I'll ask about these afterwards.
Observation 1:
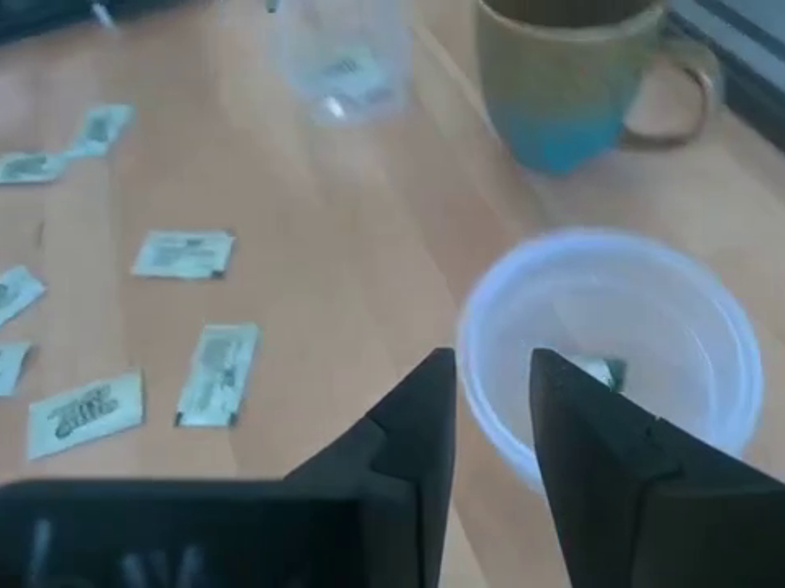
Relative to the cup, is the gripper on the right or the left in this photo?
Left.
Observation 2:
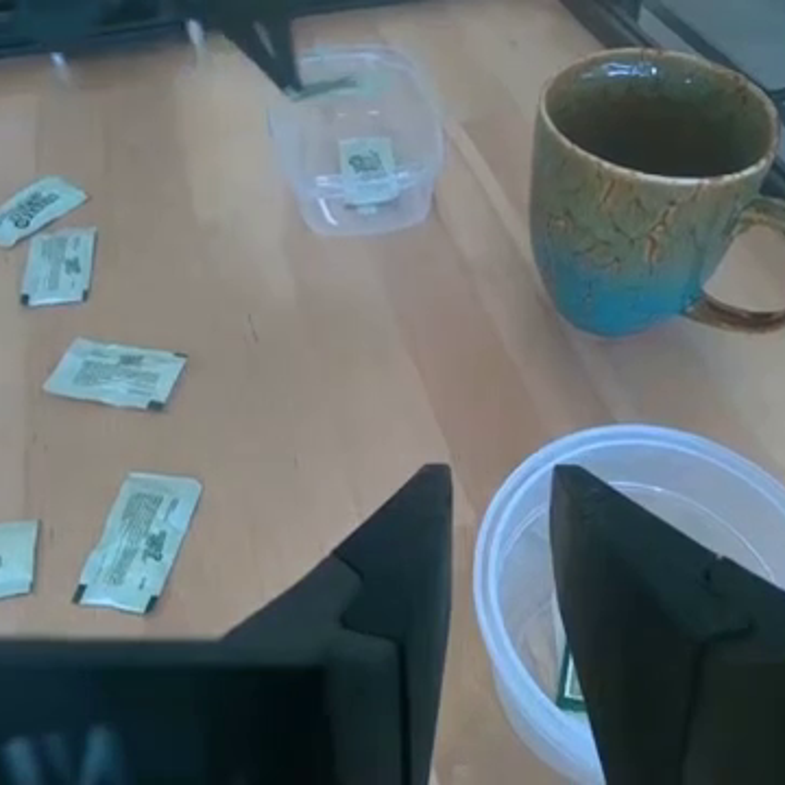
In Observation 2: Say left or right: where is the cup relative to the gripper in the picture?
Right.
